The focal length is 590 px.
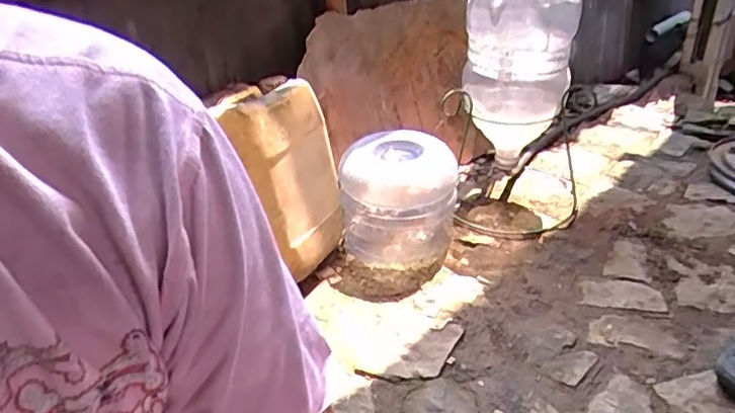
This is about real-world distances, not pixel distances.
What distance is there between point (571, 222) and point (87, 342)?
53.26 inches

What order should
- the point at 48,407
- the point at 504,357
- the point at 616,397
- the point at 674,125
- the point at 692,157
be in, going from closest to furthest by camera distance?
the point at 48,407 < the point at 616,397 < the point at 504,357 < the point at 692,157 < the point at 674,125

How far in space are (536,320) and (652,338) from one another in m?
0.214

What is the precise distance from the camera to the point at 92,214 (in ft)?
0.747

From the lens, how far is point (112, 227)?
0.228m

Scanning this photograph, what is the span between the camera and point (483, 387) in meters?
1.056

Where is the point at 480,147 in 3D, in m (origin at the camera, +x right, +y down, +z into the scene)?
(0.318, -0.167, 1.660)

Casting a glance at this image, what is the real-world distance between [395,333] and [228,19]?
682 mm

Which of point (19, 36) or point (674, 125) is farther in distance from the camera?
point (674, 125)

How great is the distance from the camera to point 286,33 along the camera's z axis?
1.347 m

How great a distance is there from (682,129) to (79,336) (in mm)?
1869

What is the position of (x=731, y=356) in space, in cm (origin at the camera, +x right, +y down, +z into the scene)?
(61.3, 25.3, 99.3)

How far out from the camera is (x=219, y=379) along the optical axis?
0.275m

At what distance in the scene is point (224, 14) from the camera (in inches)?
43.96

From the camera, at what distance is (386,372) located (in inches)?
42.66

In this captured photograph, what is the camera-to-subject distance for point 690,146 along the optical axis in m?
1.625

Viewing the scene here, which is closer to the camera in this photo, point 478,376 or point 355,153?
point 478,376

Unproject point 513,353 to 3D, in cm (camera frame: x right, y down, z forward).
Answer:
(28.1, 28.3, 113.3)

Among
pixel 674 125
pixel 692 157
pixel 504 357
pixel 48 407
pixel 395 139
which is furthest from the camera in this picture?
pixel 674 125

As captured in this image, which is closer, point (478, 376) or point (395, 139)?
point (478, 376)

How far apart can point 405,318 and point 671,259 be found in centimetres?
61.3

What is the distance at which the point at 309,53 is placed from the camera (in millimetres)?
1307

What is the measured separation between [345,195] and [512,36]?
18.71 inches
